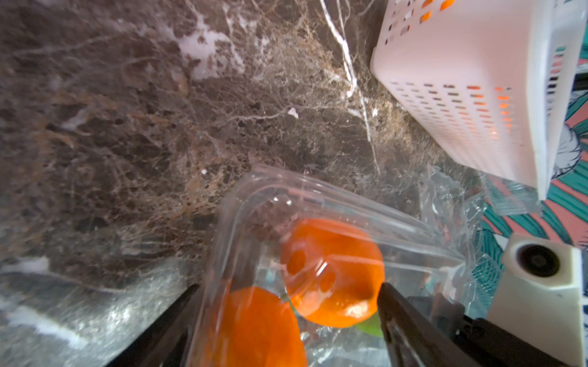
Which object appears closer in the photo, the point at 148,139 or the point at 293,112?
the point at 148,139

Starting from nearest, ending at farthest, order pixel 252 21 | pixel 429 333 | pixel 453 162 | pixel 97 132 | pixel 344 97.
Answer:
pixel 429 333
pixel 97 132
pixel 252 21
pixel 344 97
pixel 453 162

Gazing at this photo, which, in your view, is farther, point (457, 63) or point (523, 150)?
point (523, 150)

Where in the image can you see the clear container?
(254, 187)

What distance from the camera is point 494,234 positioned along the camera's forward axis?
1.863ft

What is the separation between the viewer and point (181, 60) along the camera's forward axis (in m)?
0.101

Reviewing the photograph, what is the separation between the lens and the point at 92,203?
3.49 inches

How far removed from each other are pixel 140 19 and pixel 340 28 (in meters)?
0.133

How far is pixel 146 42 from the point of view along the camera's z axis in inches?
3.62

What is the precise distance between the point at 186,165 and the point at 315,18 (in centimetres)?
12.8

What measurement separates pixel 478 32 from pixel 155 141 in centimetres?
17.1

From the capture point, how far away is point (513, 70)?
0.340 ft

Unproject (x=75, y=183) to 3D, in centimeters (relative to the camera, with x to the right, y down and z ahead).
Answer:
(-8.8, 0.2, 8.5)

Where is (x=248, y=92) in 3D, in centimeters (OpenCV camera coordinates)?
(-2.4, -4.8, 12.3)

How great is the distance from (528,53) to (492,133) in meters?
0.119

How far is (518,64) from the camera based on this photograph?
99mm

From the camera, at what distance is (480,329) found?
0.162 m

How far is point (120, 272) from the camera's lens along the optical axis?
0.098 meters
